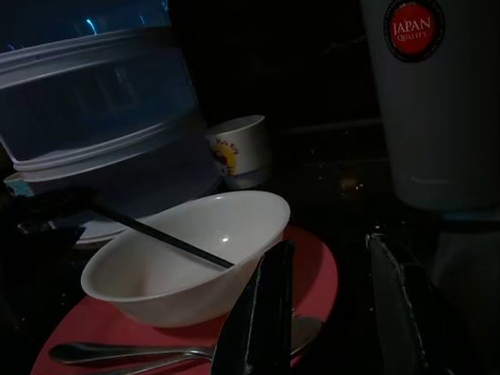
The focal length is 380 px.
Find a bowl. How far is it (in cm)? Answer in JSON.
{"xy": [157, 284], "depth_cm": 30.6}
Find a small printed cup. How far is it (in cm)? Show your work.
Pixel: (238, 141)
Opposite edges: (215, 159), (268, 147)
Size in pixels = √((268 - 215)² + (159 - 147)²) = 54 px
True size ≈ 7.2 cm
Distance from the camera = focal length · true size / size in pixels = 380 · 7.2 / 54 = 50.7 cm
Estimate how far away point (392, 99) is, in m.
0.323
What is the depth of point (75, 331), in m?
0.279
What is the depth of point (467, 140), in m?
0.306
